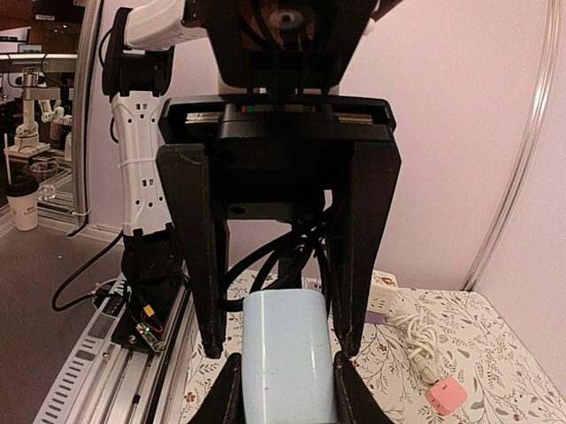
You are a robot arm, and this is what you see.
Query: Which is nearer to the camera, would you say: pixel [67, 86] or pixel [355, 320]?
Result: pixel [355, 320]
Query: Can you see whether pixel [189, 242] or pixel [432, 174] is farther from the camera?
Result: pixel [432, 174]
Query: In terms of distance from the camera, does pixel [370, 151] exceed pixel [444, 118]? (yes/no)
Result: no
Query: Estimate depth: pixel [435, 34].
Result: ~49.4 centimetres
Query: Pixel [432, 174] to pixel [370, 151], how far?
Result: ~59.1 centimetres
